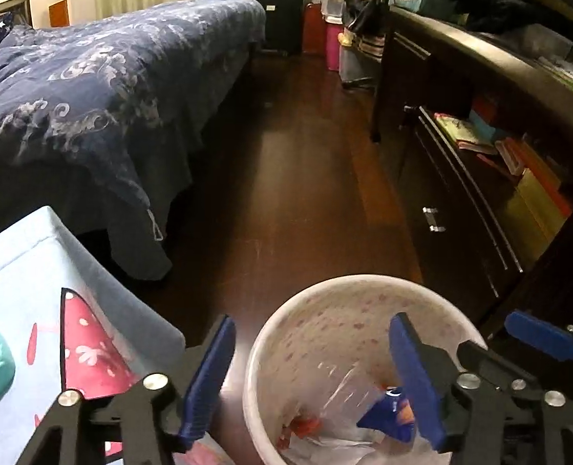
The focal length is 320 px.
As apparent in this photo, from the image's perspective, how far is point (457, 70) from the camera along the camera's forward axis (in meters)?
0.565

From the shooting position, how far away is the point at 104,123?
0.377 m

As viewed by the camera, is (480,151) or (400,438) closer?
(400,438)

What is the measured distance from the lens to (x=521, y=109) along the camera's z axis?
368 millimetres

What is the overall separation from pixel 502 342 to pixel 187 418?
1.682 feet

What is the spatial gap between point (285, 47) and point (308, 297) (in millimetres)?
2597

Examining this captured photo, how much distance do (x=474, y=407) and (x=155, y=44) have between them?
2.261ft

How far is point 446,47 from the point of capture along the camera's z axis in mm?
586

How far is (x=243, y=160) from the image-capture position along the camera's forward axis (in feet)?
3.923

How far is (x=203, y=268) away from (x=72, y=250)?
55.7cm

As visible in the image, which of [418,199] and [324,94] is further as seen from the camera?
[324,94]

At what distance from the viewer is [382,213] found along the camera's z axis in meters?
0.997

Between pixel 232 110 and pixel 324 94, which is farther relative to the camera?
pixel 324 94

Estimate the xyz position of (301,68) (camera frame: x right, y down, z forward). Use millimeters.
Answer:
(97, -1227, 2126)

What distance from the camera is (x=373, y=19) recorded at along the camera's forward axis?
4.161 feet

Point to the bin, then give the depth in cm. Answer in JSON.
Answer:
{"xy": [264, 348], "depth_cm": 24.2}

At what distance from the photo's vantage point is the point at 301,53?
2.396m

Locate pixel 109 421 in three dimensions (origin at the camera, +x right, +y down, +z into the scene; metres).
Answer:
(-0.049, 0.050, 0.063)
